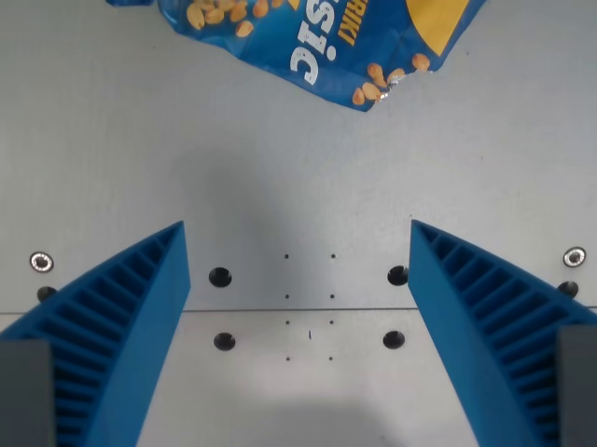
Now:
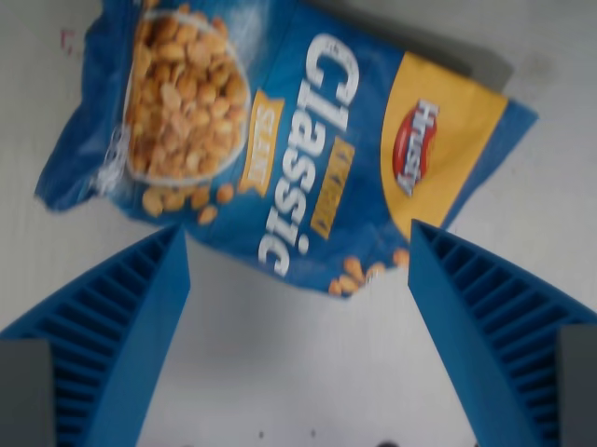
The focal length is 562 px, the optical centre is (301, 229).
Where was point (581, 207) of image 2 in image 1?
[580, 30]
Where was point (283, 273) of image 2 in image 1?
[312, 81]
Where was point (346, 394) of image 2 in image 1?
[363, 218]
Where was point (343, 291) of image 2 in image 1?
[366, 99]
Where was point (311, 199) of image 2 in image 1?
[339, 10]
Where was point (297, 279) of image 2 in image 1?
[324, 90]
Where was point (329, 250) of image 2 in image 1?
[354, 58]
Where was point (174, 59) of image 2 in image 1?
out of view
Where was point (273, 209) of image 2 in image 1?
[305, 21]
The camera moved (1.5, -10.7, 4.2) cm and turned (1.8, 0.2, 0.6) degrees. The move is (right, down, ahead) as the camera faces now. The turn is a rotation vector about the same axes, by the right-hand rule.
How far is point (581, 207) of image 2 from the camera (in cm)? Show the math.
Match in image 1: (580, 30)
Lens distortion: small
Without the rotation = (580, 30) rotated by (-1.8, -0.2, -0.6) degrees = (573, 47)
Disparity in y = 47 - 207 = -160 px
Pixels from centre = 47 - 229 = -182 px
Depth = (focal length * move down - pixels from centre * move ahead) / disparity = (562 * (-10.7) - (-182) * 4.2) / (-160) = (-6013.4 - (-764.4)) / (-160) = -5249 / (-160) = 32.8 cm
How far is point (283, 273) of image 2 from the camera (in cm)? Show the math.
Match in image 1: (312, 81)
Lens distortion: small
Without the rotation = (312, 81) rotated by (-1.8, -0.2, -0.6) degrees = (309, 100)
Disparity in y = 100 - 273 = -173 px
Pixels from centre = 100 - 229 = -129 px
Depth = (focal length * move down - pixels from centre * move ahead) / disparity = (562 * (-10.7) - (-129) * 4.2) / (-173) = (-6013.4 - (-541.8)) / (-173) = -5471.6 / (-173) = 31.6 cm
